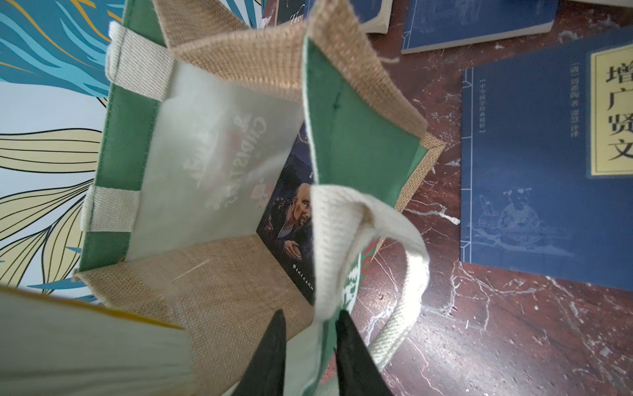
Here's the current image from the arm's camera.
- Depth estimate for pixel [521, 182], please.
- 20.1 cm
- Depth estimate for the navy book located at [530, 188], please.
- 19.7 cm
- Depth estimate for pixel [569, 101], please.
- 18.5 cm
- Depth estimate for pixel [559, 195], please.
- 18.6 cm
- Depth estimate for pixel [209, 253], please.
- 28.0 cm
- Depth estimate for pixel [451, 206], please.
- 23.9 cm
